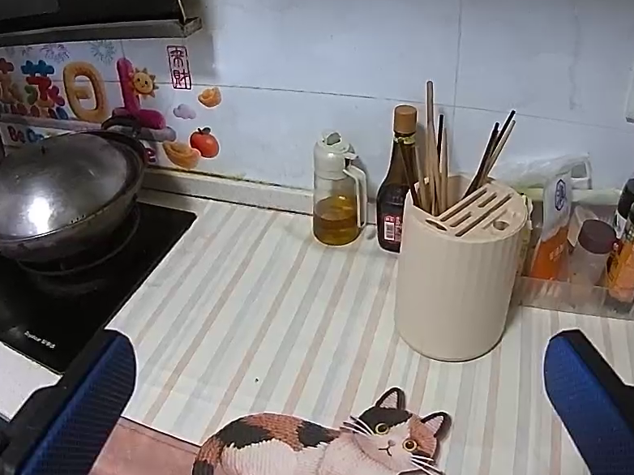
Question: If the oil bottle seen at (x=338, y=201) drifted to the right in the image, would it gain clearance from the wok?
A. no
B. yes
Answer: B. yes

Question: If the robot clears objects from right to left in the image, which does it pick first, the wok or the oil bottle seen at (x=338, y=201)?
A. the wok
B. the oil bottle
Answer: B. the oil bottle

